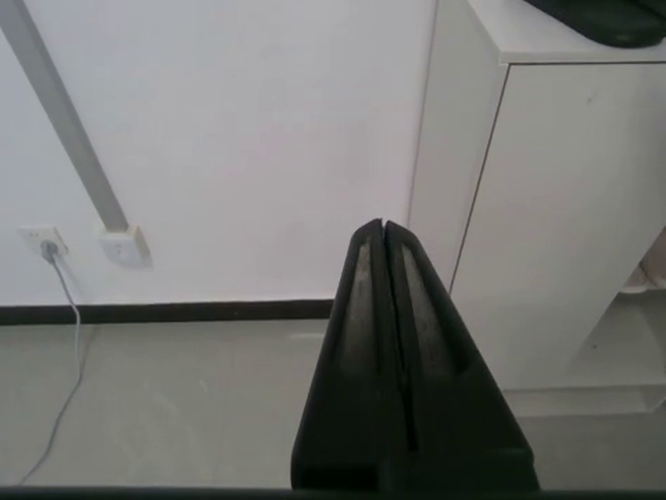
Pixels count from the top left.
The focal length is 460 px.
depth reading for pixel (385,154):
73.0 centimetres
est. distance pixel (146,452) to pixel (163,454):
3.3 centimetres
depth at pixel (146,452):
86.0 centimetres
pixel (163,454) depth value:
85.5 centimetres
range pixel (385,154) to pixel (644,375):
61.5 centimetres
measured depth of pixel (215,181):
76.9 centimetres
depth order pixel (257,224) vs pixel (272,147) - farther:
pixel (257,224)
